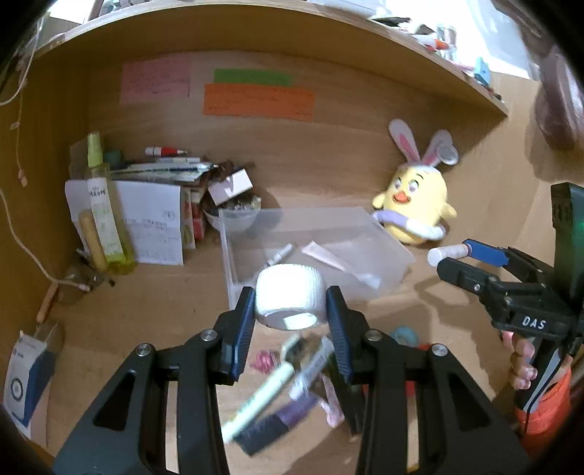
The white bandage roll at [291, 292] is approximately 0.04 m in width.
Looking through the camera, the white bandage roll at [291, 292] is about 0.10 m away.
